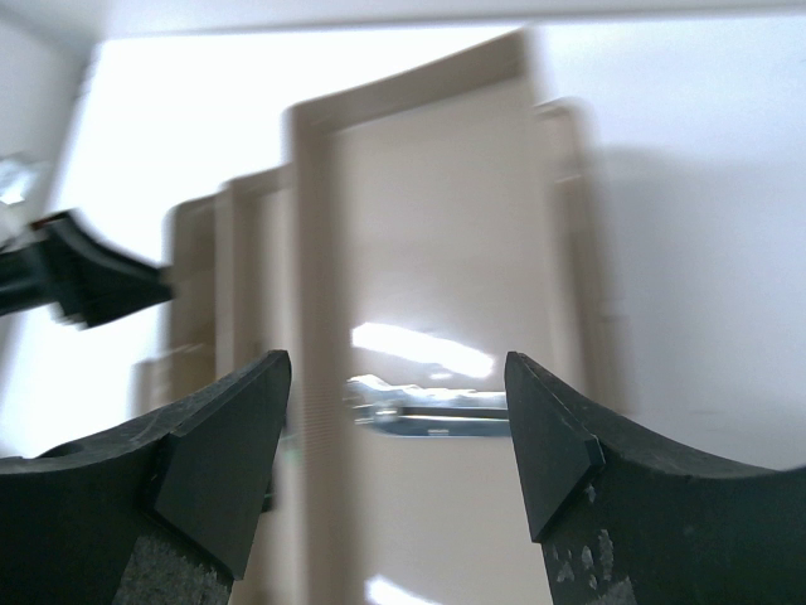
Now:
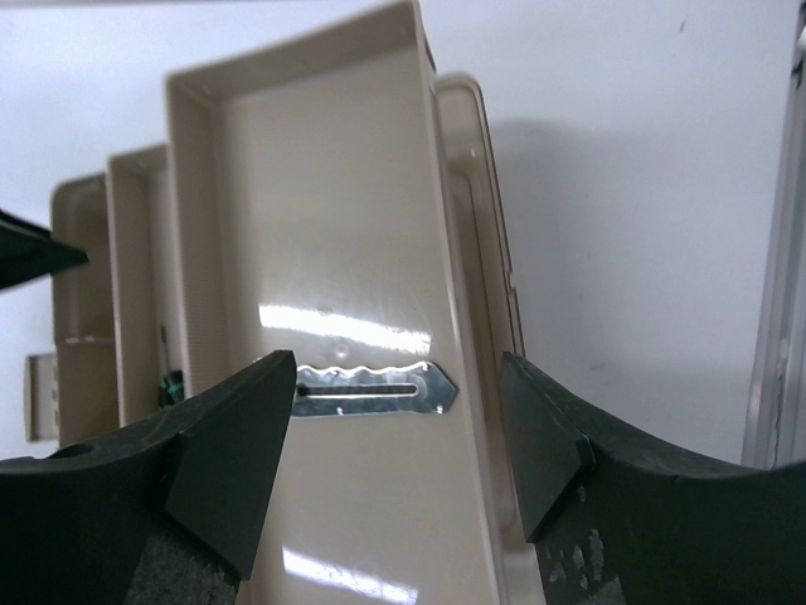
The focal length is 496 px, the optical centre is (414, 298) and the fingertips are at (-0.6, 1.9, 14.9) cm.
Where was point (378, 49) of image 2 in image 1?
[488, 80]
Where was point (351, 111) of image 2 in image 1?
[461, 140]
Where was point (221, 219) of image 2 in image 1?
[329, 242]
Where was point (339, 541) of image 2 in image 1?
[434, 568]
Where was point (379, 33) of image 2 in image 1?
[490, 63]
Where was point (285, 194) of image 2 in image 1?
[391, 219]
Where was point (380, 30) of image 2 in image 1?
[491, 61]
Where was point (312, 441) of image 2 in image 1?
[408, 461]
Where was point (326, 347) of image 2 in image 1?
[423, 368]
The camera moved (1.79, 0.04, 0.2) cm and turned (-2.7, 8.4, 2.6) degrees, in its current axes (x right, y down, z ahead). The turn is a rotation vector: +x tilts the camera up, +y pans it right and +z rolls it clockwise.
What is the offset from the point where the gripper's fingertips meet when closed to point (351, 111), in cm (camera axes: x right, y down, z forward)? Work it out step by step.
In image 1: (461, 140)
Lens distortion: small
Without the rotation = (461, 140) rotated by (2.7, -8.4, -2.6) degrees = (380, 114)
Shift in x = 380 - 351 = 29 px
Pixels from centre = 380 - 414 = -34 px
Depth = (focal length * move right - pixels from centre * move ahead) / shift = (496 * 1.79 - (-34) * 0.2) / 29 = (887.84 - (-6.8)) / 29 = 894.64 / 29 = 30.8 cm
Right of the camera = (x - centre x) * depth / focal length = (351 - 414) * 30.8 / 496 = -3.9 cm
Down from the camera = (y - centre y) * depth / focal length = (111 - 298) * 30.8 / 496 = -11.6 cm
From the fingertips = (right, down, depth) - fingertips = (-3.9, -11.6, 30.8) - (-0.6, 1.9, 14.9) = (-3.3, -13.5, 15.9) cm
Between the fingers? no
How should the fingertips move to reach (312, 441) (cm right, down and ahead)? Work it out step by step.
In image 1: (408, 461)
Lens distortion: small
Without the rotation = (408, 461) rotated by (2.7, -8.4, -2.6) degrees = (342, 439)
Shift in x = 342 - 312 = 30 px
Pixels from centre = 342 - 414 = -72 px
Depth = (focal length * move right - pixels from centre * move ahead) / shift = (496 * 1.79 - (-72) * 0.2) / 30 = (887.84 - (-14.4)) / 30 = 902.24 / 30 = 30.1 cm
Right of the camera = (x - centre x) * depth / focal length = (312 - 414) * 30.1 / 496 = -6.2 cm
Down from the camera = (y - centre y) * depth / focal length = (441 - 298) * 30.1 / 496 = 8.7 cm
From the fingertips = (right, down, depth) - fingertips = (-6.2, 8.7, 30.1) - (-0.6, 1.9, 14.9) = (-5.6, 6.8, 15.2) cm
Between the fingers? no
